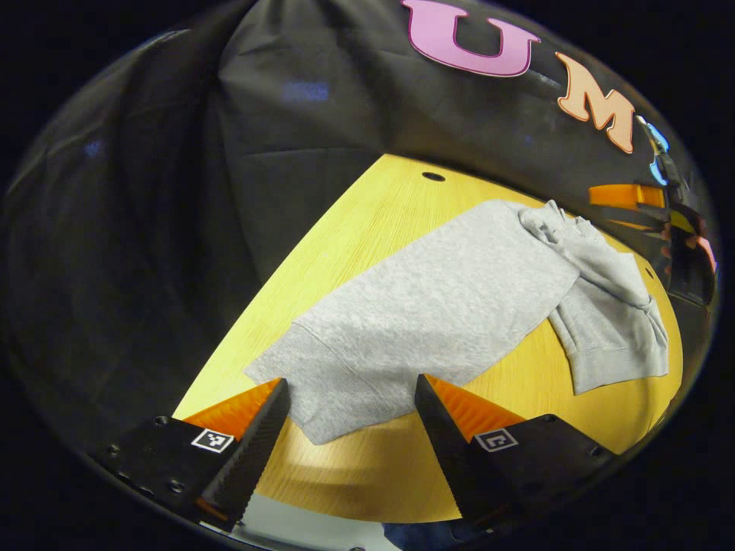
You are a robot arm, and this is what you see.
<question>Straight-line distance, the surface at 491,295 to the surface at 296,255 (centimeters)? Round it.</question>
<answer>They're about 21 centimeters apart.</answer>
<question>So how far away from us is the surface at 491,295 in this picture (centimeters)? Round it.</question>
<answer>23 centimeters.</answer>
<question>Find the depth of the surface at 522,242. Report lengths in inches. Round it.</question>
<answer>I'd estimate 12 inches.</answer>
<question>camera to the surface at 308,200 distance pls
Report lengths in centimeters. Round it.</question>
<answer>That's 58 centimeters.</answer>
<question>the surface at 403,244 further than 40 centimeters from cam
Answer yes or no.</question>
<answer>No</answer>
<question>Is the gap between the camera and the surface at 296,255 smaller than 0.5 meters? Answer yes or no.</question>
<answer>Yes</answer>
